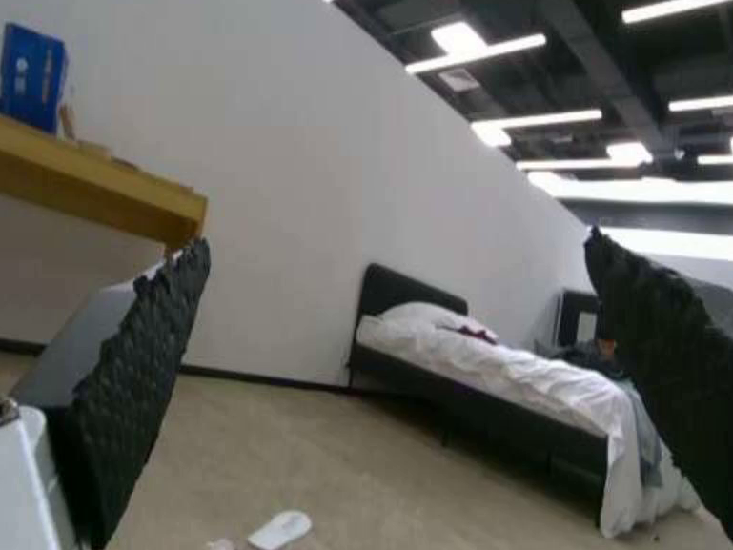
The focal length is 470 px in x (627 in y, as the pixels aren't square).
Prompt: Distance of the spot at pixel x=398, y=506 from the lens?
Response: Approximately 1.83 meters

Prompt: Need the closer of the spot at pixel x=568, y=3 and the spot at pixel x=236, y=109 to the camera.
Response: The spot at pixel x=236, y=109

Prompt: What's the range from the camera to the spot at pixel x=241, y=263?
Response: Approximately 2.97 meters

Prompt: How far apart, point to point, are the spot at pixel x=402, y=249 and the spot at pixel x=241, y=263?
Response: Approximately 1.51 meters

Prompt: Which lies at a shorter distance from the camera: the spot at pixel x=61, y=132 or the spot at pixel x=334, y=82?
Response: The spot at pixel x=61, y=132

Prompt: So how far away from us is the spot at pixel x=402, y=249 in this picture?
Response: Approximately 3.98 meters

